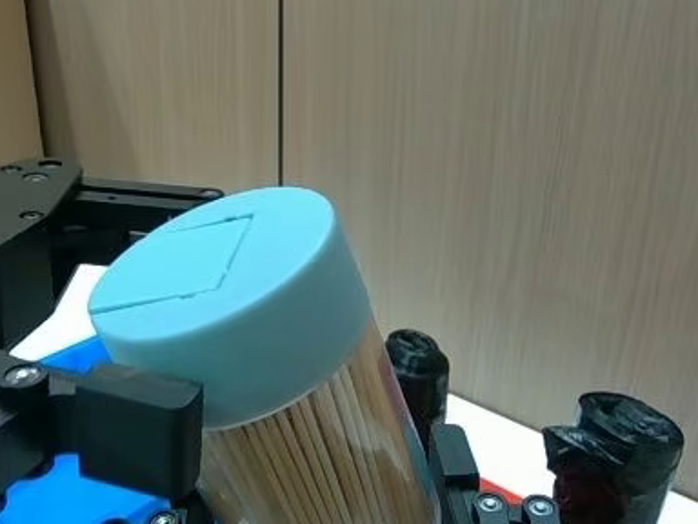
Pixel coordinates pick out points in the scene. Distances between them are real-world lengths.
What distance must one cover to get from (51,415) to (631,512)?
28.1cm

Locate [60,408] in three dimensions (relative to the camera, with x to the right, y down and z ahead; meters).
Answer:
(-0.045, 0.023, 0.110)

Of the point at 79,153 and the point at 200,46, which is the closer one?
the point at 200,46

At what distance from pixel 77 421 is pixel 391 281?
532 millimetres

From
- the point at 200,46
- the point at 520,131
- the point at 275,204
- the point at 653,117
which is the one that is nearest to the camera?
the point at 275,204

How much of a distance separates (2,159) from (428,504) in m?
0.865

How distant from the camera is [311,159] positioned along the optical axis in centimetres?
64.8

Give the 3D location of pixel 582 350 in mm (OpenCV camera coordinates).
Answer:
(172, 65, 543)

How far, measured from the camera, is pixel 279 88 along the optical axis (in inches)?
25.36

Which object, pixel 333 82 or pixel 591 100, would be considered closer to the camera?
pixel 591 100

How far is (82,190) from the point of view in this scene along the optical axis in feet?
0.583

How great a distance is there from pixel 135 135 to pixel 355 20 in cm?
33.3

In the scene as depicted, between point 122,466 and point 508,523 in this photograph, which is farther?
point 508,523

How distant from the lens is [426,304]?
62.0 cm

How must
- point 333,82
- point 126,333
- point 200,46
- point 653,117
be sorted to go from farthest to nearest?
point 200,46 > point 333,82 > point 653,117 > point 126,333

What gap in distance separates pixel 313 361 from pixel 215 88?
2.040 feet

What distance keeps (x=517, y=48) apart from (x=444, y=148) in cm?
9.6

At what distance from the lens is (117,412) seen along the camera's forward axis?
0.355 ft

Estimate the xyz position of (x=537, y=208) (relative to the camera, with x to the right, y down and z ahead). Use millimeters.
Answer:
(136, -39, 529)

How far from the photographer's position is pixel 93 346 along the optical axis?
0.542 metres

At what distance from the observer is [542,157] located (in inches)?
20.24

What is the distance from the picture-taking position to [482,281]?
22.75 inches

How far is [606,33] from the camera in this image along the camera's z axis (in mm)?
461
